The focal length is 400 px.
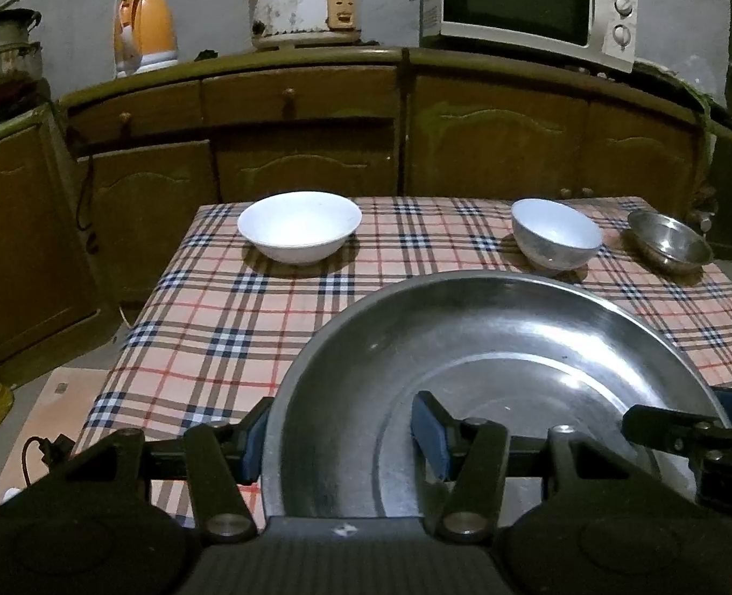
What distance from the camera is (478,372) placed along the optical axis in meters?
0.19

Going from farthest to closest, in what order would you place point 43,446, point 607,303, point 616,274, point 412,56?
point 412,56, point 616,274, point 43,446, point 607,303

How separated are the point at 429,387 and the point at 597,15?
0.91 metres

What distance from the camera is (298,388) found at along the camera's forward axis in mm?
146

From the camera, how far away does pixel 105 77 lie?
102.6cm

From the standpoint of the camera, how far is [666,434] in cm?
13.0

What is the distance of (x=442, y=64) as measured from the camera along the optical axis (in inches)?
25.30

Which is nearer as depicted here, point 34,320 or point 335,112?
point 335,112

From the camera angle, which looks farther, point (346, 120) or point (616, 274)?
point (346, 120)

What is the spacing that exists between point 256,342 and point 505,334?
0.824 feet

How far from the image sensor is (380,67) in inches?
25.18

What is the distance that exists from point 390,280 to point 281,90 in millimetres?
448

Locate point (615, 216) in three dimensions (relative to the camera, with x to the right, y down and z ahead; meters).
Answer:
(0.485, -0.161, 0.661)

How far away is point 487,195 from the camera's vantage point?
2.618ft

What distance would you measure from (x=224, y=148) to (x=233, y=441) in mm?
769

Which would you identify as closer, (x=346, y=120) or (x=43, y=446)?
(x=43, y=446)

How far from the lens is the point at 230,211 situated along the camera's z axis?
61.6cm

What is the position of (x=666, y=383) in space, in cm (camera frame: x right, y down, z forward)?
(16.2, 4.4, 16.7)

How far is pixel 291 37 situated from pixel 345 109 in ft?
0.84

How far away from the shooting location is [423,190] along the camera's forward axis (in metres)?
0.80

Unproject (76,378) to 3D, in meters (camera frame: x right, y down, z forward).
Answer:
(-0.432, 0.118, 0.479)

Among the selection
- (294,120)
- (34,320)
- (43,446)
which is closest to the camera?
(43,446)
